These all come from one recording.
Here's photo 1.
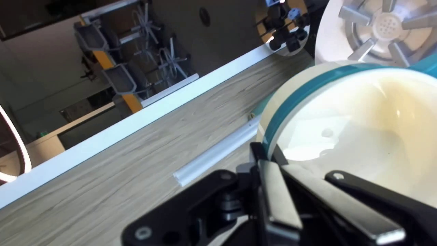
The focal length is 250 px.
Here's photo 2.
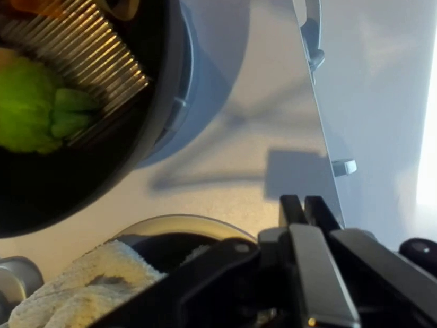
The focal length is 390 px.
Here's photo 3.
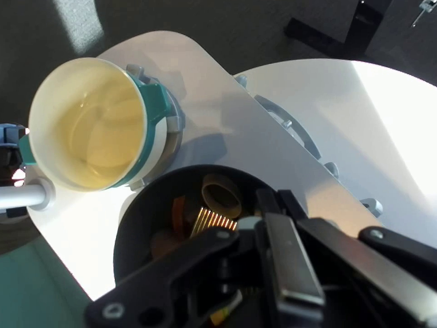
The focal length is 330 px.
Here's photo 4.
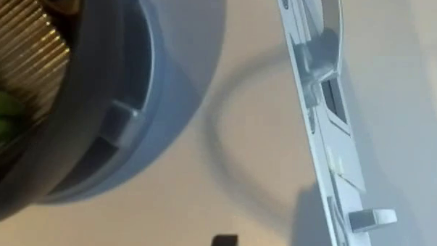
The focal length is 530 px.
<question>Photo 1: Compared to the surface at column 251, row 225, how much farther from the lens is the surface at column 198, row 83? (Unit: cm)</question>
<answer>157.3 centimeters</answer>
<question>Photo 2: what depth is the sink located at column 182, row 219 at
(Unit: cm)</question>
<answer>24.5 centimeters</answer>
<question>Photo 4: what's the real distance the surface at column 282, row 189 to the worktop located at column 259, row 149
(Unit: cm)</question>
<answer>2.2 centimeters</answer>
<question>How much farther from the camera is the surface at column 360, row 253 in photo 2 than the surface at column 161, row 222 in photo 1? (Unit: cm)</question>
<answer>3.5 centimeters</answer>
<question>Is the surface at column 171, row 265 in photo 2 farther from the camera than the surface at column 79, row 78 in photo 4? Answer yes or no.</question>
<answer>yes</answer>
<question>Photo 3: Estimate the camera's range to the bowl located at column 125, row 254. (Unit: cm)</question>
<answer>29.7 centimeters</answer>
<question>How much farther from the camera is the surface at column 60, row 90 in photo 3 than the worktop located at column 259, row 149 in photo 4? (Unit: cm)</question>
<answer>8.5 centimeters</answer>
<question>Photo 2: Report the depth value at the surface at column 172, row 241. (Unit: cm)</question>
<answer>24.6 centimeters</answer>
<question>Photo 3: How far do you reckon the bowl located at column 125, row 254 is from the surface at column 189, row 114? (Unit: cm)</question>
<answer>16.1 centimeters</answer>
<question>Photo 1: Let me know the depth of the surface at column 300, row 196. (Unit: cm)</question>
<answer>11.3 centimeters</answer>
